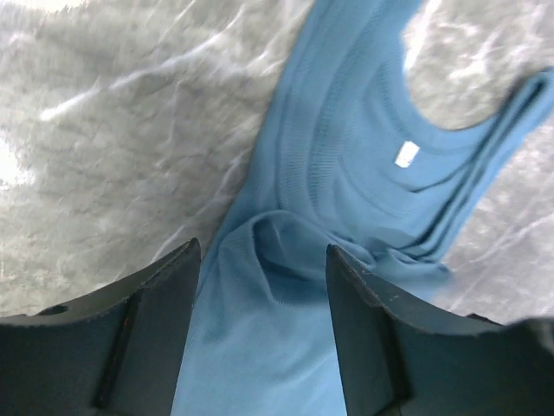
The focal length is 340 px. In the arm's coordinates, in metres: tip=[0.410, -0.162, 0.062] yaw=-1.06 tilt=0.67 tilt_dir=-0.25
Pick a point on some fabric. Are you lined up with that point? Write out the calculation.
Fabric: pixel (327, 181)
Where the gripper would land if lowered vertically: (225, 212)
Offset right in the picture ≈ 0.068 m
Offset up in the picture ≈ 0.008 m
Picture right, in the arm's axes = (cos(yaw), sin(yaw)) = (cos(-1.06), sin(-1.06)) = (0.489, -0.872)
Picture up, in the arm's axes = (-sin(yaw), cos(yaw)) = (0.872, 0.489)
Move = offset right × picture right + offset up × picture up = 0.068 × (0.489, -0.872) + 0.008 × (0.872, 0.489) = (0.040, -0.055) m
Target = tip + move = (0.410, -0.162) + (0.040, -0.055) = (0.450, -0.217) m
Distance to move = √(0.040² + (-0.055)²) = 0.068 m
Lined up (within 0.02 m)? 0.068 ≥ 0.02, so no
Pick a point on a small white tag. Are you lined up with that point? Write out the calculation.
Small white tag: pixel (409, 151)
Where the gripper would land if lowered vertically: (225, 212)
Offset right in the picture ≈ 0.132 m
Offset up in the picture ≈ 0.021 m
Picture right, in the arm's axes = (cos(yaw), sin(yaw)) = (cos(-1.06), sin(-1.06)) = (0.489, -0.872)
Picture up, in the arm's axes = (-sin(yaw), cos(yaw)) = (0.872, 0.489)
Move = offset right × picture right + offset up × picture up = 0.132 × (0.489, -0.872) + 0.021 × (0.872, 0.489) = (0.083, -0.105) m
Target = tip + move = (0.410, -0.162) + (0.083, -0.105) = (0.493, -0.267) m
Distance to move = √(0.083² + (-0.105)²) = 0.134 m
Lined up (within 0.02 m)? 0.134 ≥ 0.02, so no
